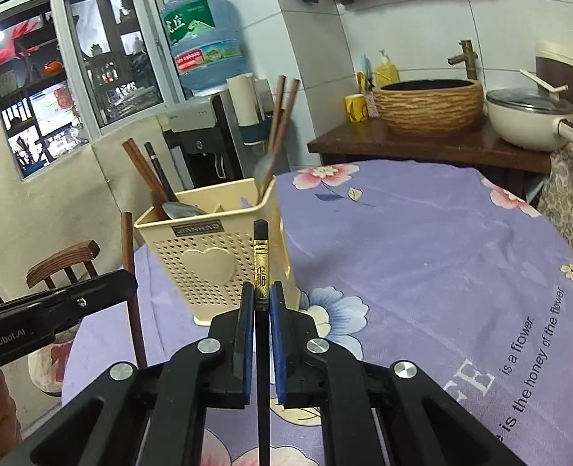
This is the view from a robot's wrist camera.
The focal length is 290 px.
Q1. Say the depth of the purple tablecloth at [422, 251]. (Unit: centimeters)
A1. about 36 cm

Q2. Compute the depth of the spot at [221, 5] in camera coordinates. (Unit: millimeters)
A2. about 770 mm

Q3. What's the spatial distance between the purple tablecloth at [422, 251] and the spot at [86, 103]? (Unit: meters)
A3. about 1.15 m

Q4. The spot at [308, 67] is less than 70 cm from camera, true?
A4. no

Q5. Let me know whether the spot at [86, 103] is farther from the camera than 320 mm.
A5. yes

